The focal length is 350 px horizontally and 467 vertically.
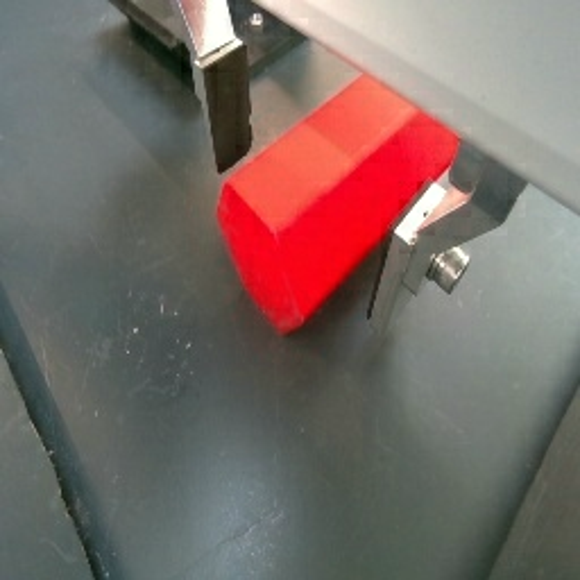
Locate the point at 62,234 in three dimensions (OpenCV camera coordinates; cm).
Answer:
(-11.0, -2.1, 17.4)

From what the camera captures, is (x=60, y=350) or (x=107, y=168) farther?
(x=107, y=168)

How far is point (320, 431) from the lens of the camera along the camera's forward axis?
0.126 meters

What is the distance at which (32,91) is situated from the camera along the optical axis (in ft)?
0.765

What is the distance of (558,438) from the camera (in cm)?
11.1

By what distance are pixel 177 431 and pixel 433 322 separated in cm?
10.4

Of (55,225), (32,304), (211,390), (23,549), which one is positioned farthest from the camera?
(55,225)

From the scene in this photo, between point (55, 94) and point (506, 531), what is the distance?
11.57 inches

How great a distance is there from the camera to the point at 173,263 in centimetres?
16.3

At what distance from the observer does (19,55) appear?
0.835 feet

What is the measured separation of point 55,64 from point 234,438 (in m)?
0.246

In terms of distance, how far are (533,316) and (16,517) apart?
0.614 ft

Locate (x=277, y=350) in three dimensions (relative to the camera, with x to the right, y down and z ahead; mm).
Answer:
(-2, 18, 141)

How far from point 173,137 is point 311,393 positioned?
0.462 ft

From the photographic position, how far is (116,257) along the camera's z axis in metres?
0.166

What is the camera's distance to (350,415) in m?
0.128

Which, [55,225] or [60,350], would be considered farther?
[55,225]

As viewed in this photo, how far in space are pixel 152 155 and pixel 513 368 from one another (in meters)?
0.190

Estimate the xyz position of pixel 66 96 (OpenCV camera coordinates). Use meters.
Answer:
(-0.141, -0.095, 0.228)

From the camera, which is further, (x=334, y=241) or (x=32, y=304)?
(x=32, y=304)

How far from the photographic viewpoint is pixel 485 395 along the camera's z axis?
5.06 inches

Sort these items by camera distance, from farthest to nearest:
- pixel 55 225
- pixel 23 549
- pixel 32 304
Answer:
pixel 55 225, pixel 32 304, pixel 23 549

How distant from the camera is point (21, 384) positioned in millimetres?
139
